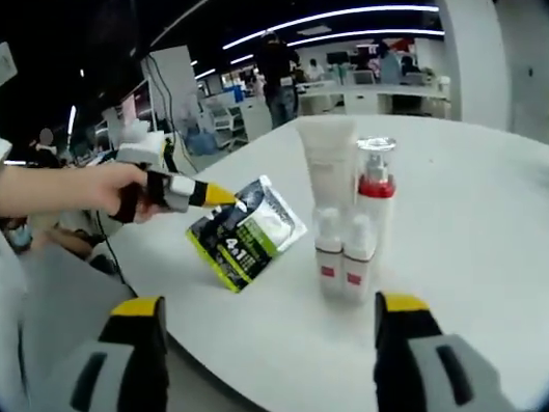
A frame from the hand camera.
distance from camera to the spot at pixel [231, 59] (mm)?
4259 mm.
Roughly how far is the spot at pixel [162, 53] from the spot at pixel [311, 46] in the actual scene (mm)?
3423 mm.
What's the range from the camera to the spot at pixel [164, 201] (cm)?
27.2 cm.
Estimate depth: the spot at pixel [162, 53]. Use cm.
335.4 cm.
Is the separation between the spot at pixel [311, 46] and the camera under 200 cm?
No.
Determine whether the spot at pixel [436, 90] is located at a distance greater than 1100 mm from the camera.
Yes.
